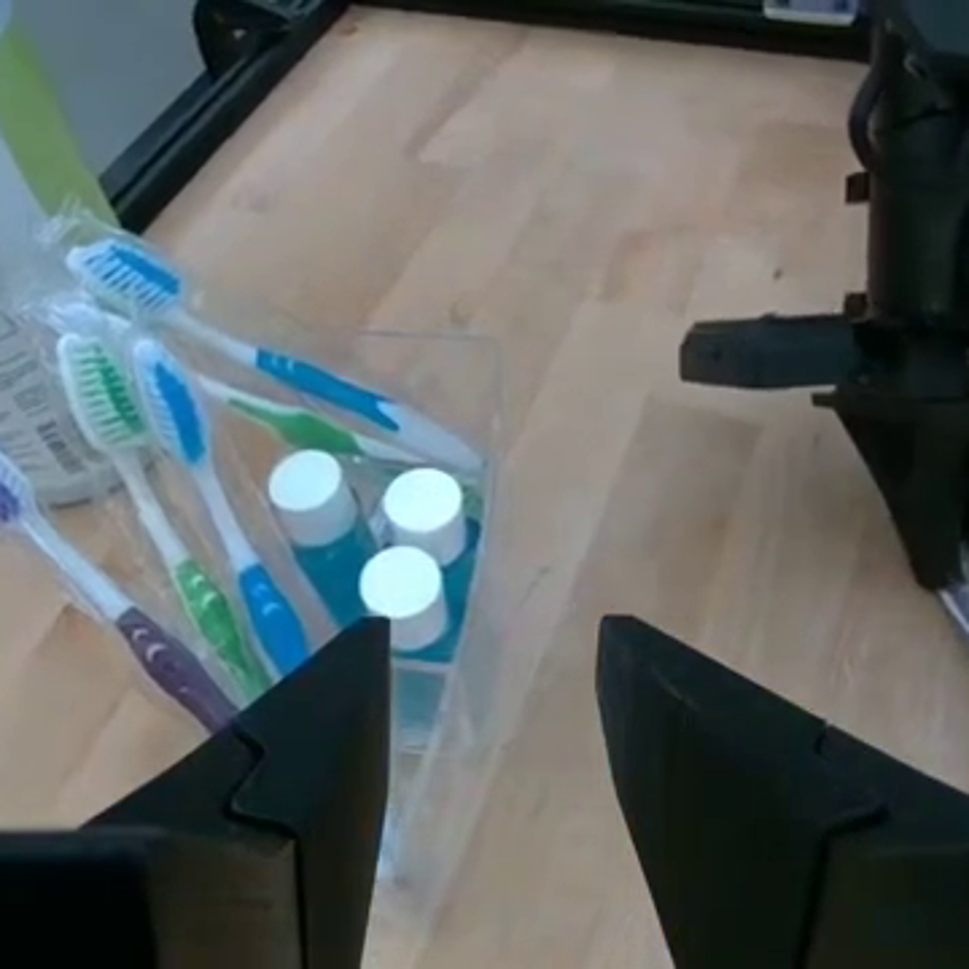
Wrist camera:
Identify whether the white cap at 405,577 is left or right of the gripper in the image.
left
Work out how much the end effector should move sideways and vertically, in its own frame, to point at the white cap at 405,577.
left 11 millimetres, down 46 millimetres
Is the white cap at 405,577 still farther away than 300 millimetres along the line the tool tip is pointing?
no
